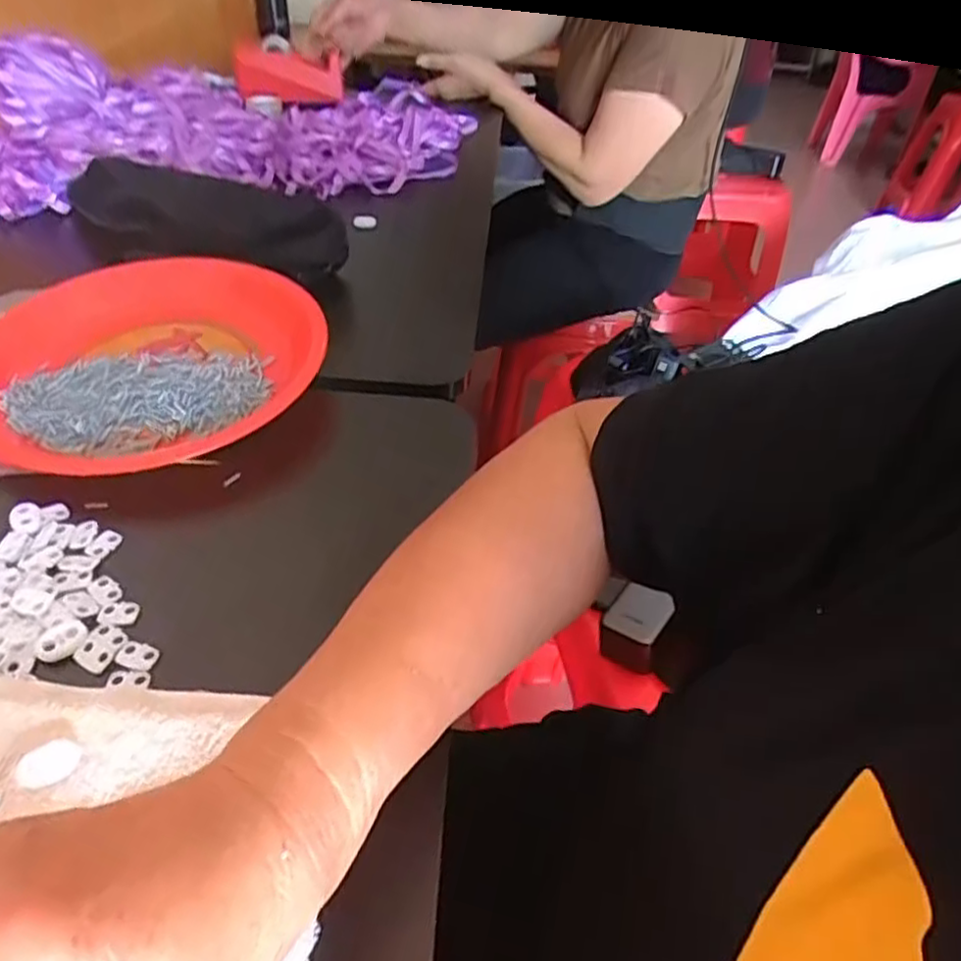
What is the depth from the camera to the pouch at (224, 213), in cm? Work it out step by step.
Edges: (67, 197), (348, 250)
True size parallel to the image plane: about 25.2 cm
Apparent size = sqrt((348 - 67)^2 + (250 - 197)^2) = 286 px
Focal length: about 690 px
Depth = focal length * true size / apparent size = 690 * 25.2 / 286 = 60.8 cm
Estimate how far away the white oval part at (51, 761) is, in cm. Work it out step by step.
Edges: (15, 781), (82, 748)
True size parallel to the image plane: about 2.9 cm
Apparent size = sqrt((82 - 15)^2 + (781 - 748)^2) = 75 px
Depth = focal length * true size / apparent size = 690 * 2.9 / 75 = 26.7 cm
